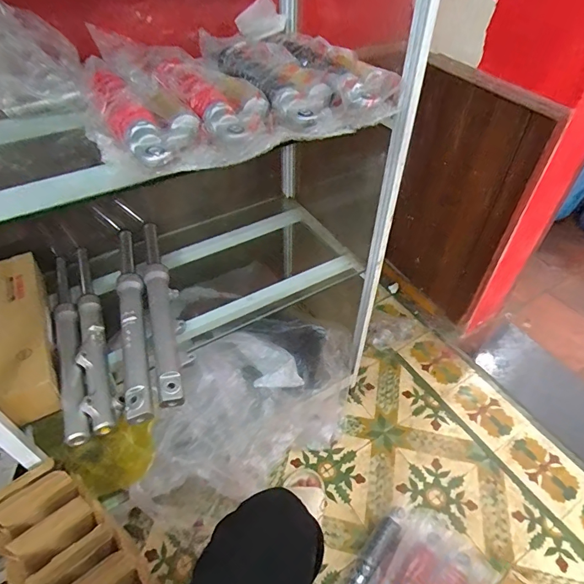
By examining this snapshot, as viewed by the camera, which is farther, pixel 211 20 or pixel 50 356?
pixel 211 20

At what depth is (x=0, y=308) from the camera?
0.73m

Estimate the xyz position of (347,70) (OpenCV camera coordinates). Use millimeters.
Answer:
(86, -339, 627)

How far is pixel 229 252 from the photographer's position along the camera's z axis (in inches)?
41.45

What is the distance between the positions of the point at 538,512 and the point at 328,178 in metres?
1.00

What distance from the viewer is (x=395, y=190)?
0.75 metres

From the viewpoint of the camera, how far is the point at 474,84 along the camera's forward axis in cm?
94.5

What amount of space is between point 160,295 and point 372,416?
721mm

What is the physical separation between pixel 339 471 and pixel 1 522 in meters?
0.74

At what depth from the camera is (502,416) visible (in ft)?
3.88

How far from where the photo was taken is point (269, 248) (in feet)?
3.72

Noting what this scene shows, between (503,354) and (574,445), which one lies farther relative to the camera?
(503,354)

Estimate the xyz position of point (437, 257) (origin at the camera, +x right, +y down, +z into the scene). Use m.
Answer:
(0.453, -0.109, 1.269)

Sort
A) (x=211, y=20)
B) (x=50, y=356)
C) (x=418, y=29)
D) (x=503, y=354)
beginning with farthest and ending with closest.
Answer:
(x=503, y=354)
(x=211, y=20)
(x=50, y=356)
(x=418, y=29)

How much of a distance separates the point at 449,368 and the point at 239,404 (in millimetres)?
695

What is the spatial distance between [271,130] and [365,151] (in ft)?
1.75

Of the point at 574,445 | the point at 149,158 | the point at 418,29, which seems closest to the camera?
the point at 149,158

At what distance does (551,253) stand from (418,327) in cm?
84.9

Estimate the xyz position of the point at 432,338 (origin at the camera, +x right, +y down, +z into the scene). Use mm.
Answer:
(467, 155, 1362)

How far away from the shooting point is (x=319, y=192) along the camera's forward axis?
3.706 feet

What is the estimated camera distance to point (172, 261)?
949mm

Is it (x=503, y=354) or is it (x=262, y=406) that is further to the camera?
(x=503, y=354)

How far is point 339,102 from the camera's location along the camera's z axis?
0.63m
